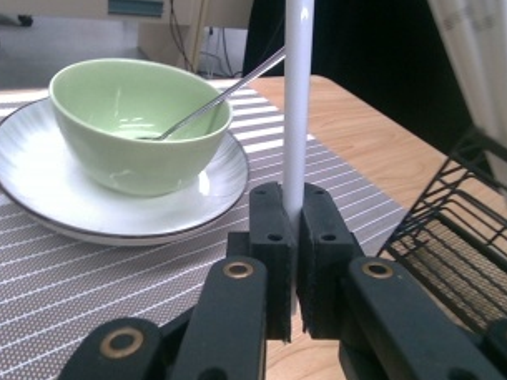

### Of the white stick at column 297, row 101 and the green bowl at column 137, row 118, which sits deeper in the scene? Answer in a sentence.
It's the green bowl.

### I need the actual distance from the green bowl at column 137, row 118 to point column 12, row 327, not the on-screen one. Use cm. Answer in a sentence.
It's about 17.7 cm.

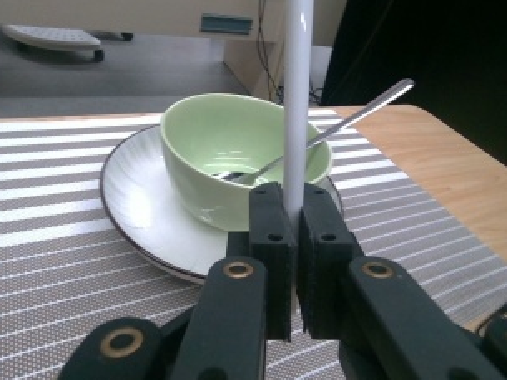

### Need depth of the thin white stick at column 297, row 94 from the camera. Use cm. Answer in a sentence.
The thin white stick at column 297, row 94 sits about 8.6 cm away.

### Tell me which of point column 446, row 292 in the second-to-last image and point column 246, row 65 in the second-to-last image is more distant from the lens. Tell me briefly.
Probably point column 246, row 65 in the second-to-last image.

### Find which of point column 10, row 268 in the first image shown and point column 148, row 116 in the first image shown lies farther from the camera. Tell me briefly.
Farther: point column 148, row 116 in the first image shown

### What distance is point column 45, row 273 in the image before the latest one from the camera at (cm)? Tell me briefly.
Looks like 20.7 cm.

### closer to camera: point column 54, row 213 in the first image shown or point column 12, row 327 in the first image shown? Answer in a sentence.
Point column 12, row 327 in the first image shown is the nearer one.

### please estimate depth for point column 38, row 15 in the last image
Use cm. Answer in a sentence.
That's 113.2 cm.

